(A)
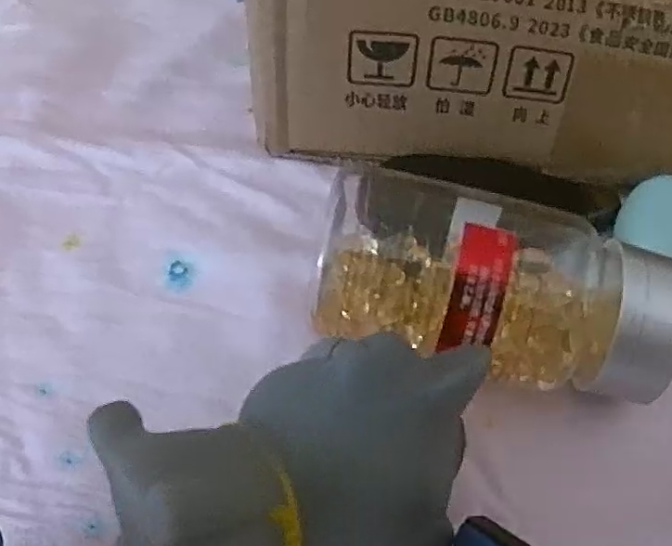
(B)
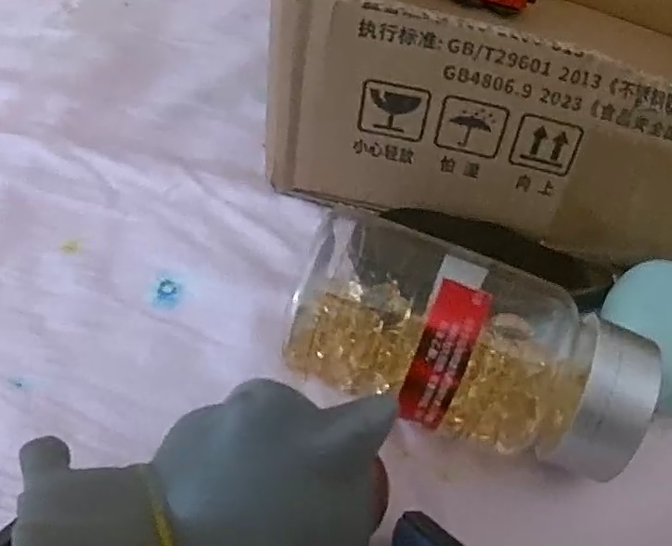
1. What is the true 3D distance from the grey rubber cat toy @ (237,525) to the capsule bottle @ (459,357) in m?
0.064 meters.
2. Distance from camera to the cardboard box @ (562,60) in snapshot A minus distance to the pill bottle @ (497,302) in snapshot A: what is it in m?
0.044 meters.
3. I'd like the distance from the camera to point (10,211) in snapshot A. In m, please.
0.205 meters.
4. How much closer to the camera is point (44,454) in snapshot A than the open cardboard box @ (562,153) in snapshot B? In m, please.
0.050 meters.
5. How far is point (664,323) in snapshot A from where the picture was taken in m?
0.150 meters.
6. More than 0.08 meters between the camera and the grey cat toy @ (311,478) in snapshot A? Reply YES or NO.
YES.
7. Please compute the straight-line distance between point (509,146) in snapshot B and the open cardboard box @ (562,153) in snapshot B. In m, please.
0.017 meters.
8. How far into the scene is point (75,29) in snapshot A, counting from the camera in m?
0.279 meters.
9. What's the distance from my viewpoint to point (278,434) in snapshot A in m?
0.122 meters.
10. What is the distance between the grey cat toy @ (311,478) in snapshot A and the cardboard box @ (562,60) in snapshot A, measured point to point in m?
0.145 meters.
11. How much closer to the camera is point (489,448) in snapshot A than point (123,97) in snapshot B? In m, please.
0.099 meters.
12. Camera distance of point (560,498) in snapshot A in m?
0.158 meters.
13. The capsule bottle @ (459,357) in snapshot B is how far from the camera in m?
0.152 meters.
